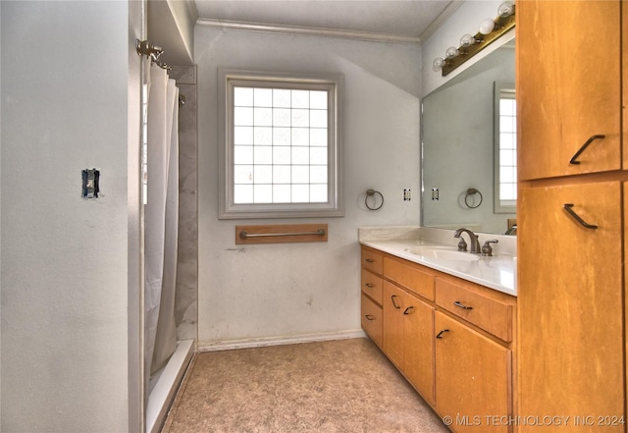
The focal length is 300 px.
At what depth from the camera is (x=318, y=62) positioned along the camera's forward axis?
2.49 meters

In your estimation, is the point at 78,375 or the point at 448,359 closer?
the point at 78,375

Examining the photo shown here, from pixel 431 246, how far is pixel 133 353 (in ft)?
6.25

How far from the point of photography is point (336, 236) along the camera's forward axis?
8.31 feet

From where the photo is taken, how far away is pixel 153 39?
6.32ft

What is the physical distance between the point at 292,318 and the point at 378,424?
3.58 feet

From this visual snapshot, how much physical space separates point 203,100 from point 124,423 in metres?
2.04

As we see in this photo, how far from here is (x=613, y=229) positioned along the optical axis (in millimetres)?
750

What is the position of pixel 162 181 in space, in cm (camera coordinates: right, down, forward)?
(-84, -20, 168)

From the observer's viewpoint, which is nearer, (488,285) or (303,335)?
(488,285)

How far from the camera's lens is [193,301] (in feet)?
7.63

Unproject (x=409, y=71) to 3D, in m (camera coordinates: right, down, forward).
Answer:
(0.83, -1.25, 2.63)

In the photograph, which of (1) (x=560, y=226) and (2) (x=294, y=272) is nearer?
(1) (x=560, y=226)

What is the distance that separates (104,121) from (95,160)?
0.15 meters

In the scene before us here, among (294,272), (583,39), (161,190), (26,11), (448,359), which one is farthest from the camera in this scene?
(294,272)

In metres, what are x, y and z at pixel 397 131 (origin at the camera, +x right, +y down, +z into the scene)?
(0.72, -0.73, 2.60)

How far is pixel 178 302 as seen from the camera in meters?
2.30

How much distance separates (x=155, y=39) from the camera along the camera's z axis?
1940mm

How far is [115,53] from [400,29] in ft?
7.26

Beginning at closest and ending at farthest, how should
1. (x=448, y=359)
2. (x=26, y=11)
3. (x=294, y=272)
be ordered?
(x=26, y=11) < (x=448, y=359) < (x=294, y=272)

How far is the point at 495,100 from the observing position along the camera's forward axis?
1.80m

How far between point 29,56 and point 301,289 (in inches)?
80.5

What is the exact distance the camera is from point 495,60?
1799 mm
